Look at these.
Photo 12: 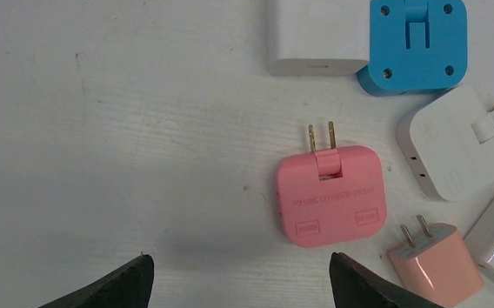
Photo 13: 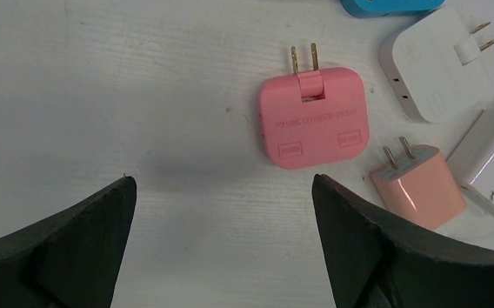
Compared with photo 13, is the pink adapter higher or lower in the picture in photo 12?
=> lower
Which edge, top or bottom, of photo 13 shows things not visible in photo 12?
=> bottom
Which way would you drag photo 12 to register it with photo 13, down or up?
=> up
